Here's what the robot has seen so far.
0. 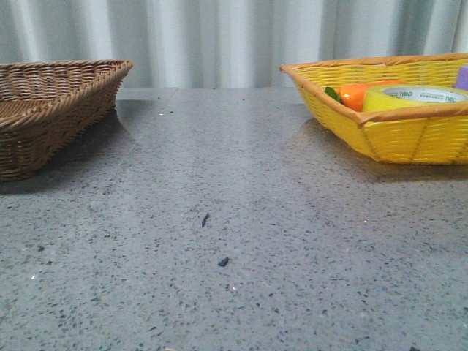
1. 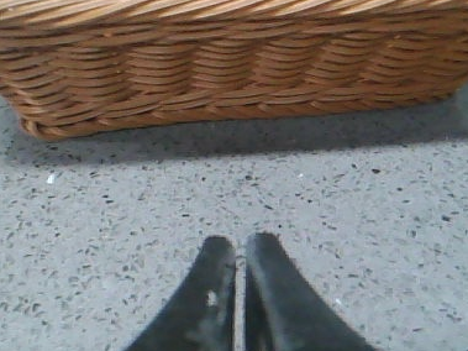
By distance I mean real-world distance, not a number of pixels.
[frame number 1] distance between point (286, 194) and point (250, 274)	10.7 centimeters
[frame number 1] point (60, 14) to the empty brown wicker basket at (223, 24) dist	4.7 centimeters
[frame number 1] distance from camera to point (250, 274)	9.9 centimeters
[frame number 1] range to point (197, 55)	20.1 centimeters
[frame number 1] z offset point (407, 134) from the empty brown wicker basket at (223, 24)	4.9 centimeters
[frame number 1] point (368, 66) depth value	21.7 centimeters
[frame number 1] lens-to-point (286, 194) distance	20.5 centimeters
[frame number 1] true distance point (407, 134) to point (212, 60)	8.1 centimeters
